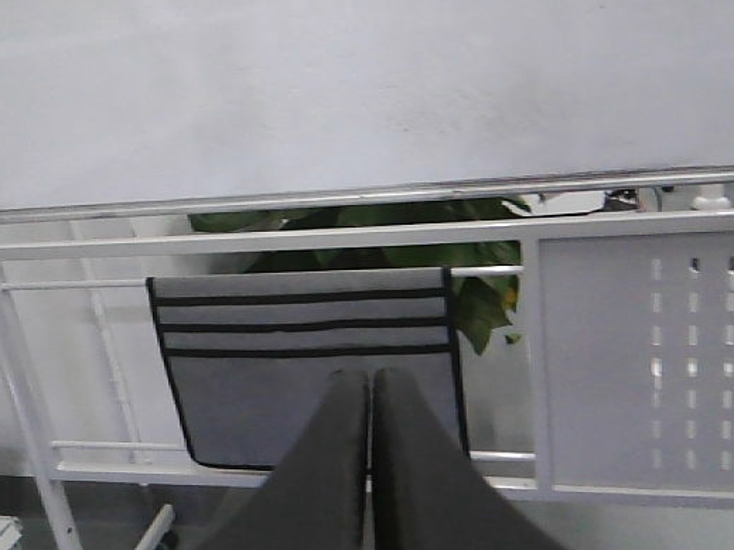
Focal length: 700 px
The z-distance from the camera to the spot at x=434, y=163 is 81 cm.
The z-distance from the camera to the spot at x=576, y=255 is 82 cm.
The z-distance from the camera to the spot at x=597, y=178 is 79 cm.
